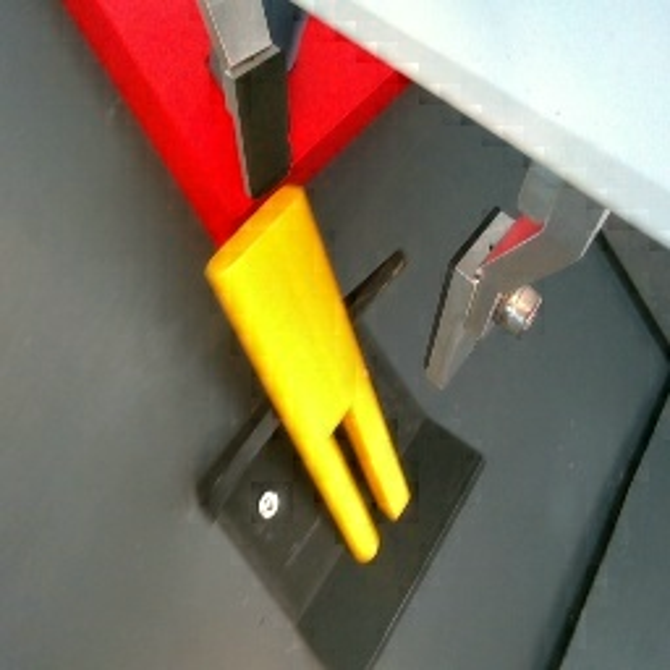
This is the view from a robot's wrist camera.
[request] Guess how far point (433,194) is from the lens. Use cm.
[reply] around 29.2 centimeters
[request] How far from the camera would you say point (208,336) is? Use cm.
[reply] around 22.8 centimeters
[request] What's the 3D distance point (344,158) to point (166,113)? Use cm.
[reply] around 12.0 centimeters
